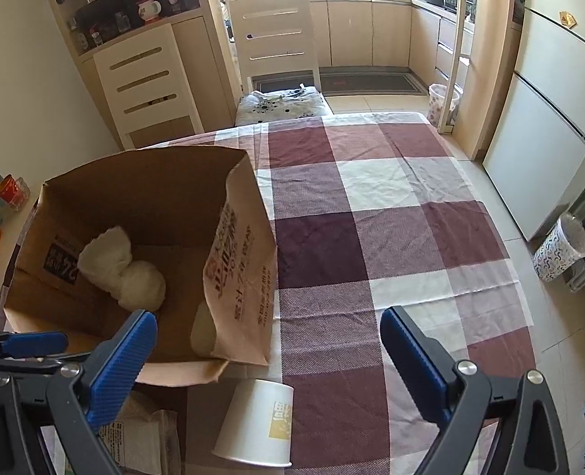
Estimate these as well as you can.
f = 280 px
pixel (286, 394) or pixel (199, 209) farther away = pixel (199, 209)
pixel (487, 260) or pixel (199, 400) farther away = pixel (487, 260)
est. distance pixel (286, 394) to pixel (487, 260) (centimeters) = 30.6
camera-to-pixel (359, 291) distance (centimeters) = 30.6
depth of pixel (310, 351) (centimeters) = 27.4
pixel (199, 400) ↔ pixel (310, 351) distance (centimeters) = 13.5
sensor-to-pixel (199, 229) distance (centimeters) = 31.3
